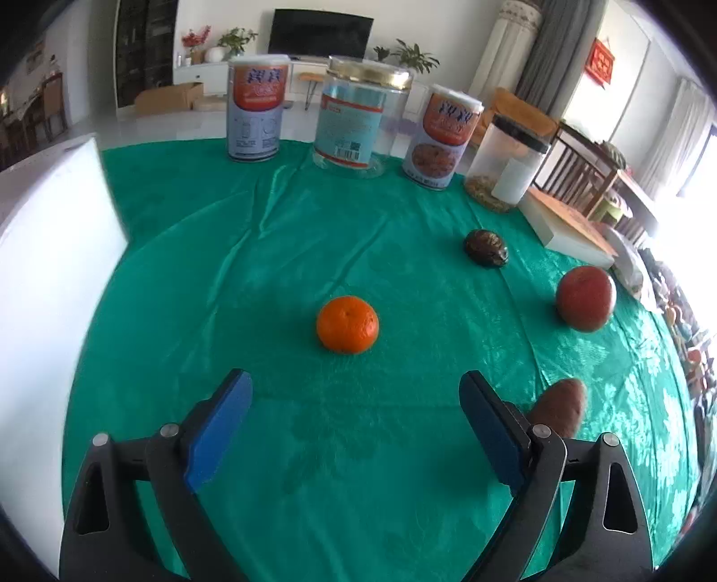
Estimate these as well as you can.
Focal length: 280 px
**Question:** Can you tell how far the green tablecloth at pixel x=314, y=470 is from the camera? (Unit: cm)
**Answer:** 11.8

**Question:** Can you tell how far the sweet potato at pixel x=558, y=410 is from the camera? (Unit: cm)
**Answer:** 12.6

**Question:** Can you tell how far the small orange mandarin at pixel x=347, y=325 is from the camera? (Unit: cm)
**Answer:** 14.8

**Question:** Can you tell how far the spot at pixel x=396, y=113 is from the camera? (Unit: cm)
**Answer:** 24.2

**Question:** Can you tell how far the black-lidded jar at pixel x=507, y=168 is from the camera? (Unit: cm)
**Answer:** 28.0

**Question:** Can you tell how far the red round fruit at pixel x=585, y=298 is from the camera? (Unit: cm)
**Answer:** 18.9

